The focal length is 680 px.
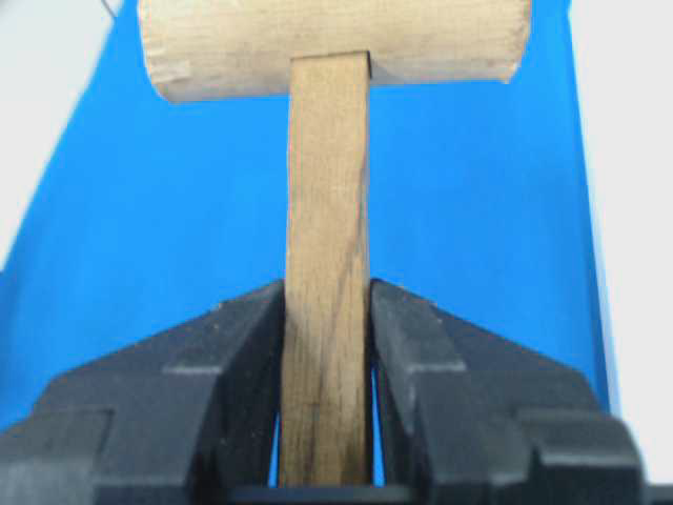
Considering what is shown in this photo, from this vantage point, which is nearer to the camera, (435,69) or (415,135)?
(435,69)

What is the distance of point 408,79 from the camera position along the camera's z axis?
0.156 meters

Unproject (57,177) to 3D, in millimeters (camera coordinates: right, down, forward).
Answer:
(-153, -47, 380)

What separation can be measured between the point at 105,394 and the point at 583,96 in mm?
335

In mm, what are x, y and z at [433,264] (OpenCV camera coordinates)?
(47, 1, 315)

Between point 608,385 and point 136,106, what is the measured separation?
298 millimetres

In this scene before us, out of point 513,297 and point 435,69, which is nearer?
point 435,69

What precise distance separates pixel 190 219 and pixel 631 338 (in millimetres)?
212

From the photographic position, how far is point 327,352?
0.131 meters

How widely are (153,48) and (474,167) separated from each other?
0.218 m

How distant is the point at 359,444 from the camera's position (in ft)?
0.408

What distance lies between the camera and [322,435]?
0.126m

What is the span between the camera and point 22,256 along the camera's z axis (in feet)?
1.146

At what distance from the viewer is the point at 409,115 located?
14.50 inches

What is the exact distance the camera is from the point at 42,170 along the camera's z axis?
16.04 inches

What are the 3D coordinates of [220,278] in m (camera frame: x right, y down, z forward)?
(-0.053, 0.007, 0.325)

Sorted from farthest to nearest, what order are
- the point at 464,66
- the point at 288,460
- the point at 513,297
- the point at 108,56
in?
the point at 108,56, the point at 513,297, the point at 464,66, the point at 288,460

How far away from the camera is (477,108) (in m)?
0.363

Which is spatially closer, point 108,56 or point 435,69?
point 435,69

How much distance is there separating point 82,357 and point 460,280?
175 mm

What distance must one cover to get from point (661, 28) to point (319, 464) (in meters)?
0.339

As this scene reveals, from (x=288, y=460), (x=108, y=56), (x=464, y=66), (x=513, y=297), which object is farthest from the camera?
(x=108, y=56)

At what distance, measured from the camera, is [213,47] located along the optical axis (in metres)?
0.153
